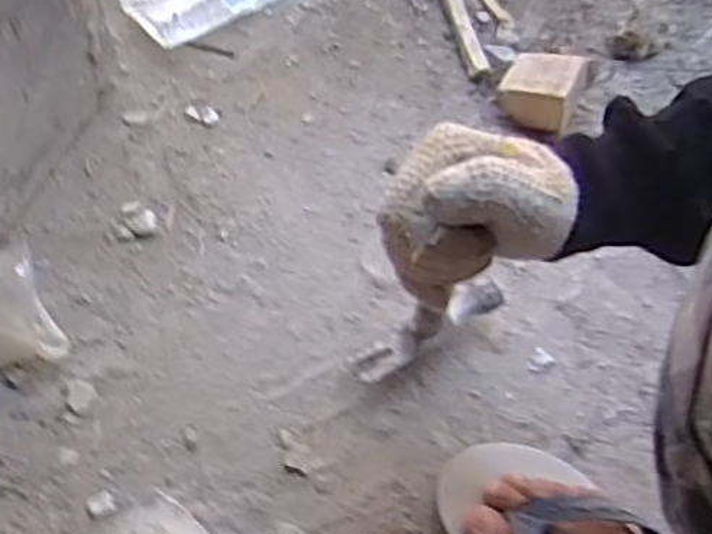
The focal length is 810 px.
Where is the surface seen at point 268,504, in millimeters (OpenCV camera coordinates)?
(-63, 165, 566)

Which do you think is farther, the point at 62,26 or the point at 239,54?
the point at 239,54

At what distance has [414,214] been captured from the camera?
1.293 feet

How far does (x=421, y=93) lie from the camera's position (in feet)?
2.501

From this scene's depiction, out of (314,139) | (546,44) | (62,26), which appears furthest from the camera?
(546,44)

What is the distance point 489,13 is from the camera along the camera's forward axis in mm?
806

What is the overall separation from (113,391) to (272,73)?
0.333m

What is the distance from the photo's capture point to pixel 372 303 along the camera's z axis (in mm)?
655

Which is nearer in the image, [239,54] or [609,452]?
[609,452]

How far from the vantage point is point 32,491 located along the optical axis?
54.0 cm

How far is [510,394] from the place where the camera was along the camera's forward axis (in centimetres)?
64.3

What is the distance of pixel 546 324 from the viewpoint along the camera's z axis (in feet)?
2.218

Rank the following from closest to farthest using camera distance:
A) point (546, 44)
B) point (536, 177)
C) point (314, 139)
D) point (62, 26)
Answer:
point (536, 177), point (62, 26), point (314, 139), point (546, 44)

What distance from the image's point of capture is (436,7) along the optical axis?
80.3 cm

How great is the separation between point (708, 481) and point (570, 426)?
0.852ft

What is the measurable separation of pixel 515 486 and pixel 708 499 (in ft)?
0.652

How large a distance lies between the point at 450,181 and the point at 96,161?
415 mm

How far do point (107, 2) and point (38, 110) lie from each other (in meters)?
0.197

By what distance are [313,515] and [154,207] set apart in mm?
278

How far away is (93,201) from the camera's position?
656 millimetres

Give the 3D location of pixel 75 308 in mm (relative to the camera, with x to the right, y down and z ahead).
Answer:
(-220, 33, 608)

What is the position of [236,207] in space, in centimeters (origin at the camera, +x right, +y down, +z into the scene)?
(-10.2, -5.1, 67.5)

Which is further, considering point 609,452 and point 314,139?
point 314,139
